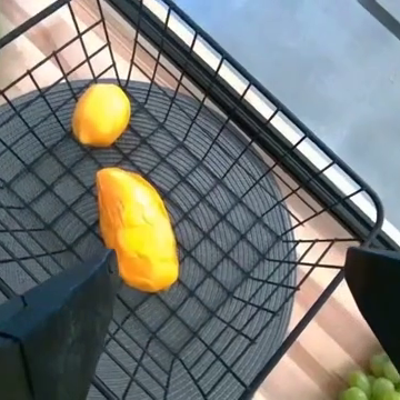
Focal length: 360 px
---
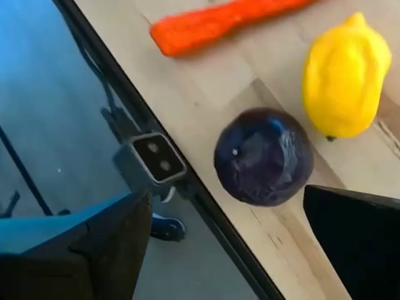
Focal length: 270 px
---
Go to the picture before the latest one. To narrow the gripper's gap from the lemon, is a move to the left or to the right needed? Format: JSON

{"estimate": "left"}

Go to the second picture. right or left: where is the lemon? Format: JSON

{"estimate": "right"}

